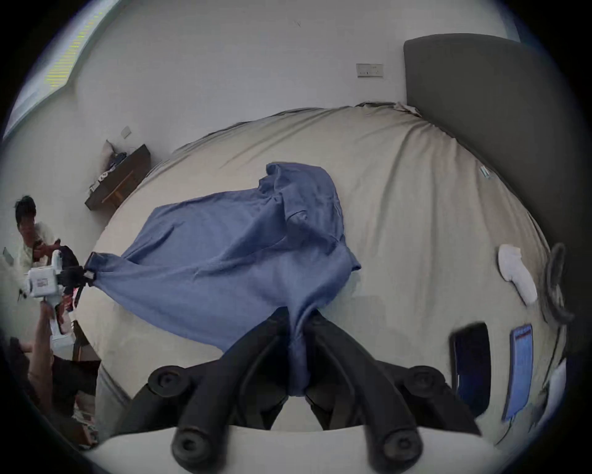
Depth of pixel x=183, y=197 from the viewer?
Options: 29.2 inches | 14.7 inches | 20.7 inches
20.7 inches
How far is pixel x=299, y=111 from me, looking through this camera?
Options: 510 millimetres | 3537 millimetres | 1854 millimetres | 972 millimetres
972 millimetres
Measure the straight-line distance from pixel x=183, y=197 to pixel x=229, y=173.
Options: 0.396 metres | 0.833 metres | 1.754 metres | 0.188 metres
0.188 metres
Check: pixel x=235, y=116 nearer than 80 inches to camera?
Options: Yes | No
Yes
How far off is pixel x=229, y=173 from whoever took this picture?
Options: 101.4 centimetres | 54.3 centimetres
54.3 centimetres
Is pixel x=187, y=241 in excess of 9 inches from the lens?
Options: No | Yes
Yes
